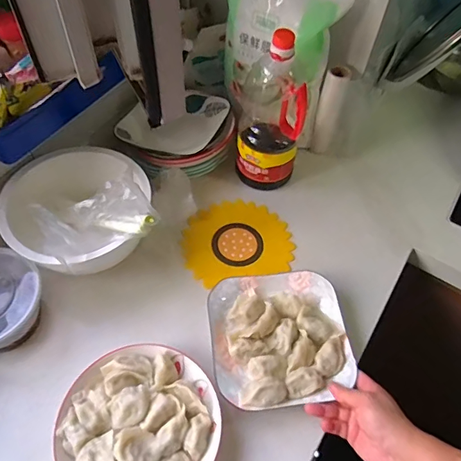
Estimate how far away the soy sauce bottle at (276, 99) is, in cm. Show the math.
Opposite edges: (280, 27), (267, 190)
True size ≈ 27.1 cm
Size in pixels = sqrt((280 - 267)^2 + (190 - 27)^2) = 164 px
Focal length ≈ 420 px
Distance from the camera = focal length * true size / size in pixels = 420 * 27.1 / 164 = 69.4 cm
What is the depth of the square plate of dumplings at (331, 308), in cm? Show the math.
Opposite edges: (211, 344), (350, 345)
True size ≈ 19.8 cm
Size in pixels = sqrt((350 - 211)^2 + (345 - 344)^2) = 139 px
Distance from the camera = focal length * true size / size in pixels = 420 * 19.8 / 139 = 59.8 cm
